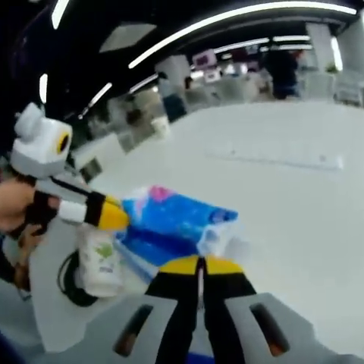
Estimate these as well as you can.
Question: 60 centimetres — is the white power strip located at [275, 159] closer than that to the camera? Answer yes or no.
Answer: Yes

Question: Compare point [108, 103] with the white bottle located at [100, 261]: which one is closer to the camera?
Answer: The white bottle located at [100, 261]

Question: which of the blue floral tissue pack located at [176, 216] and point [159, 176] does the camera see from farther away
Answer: Point [159, 176]

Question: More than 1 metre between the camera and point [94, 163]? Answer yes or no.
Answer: Yes

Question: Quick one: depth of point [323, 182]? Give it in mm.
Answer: ~183 millimetres

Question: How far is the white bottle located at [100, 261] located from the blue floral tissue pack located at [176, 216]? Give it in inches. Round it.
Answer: ~4 inches

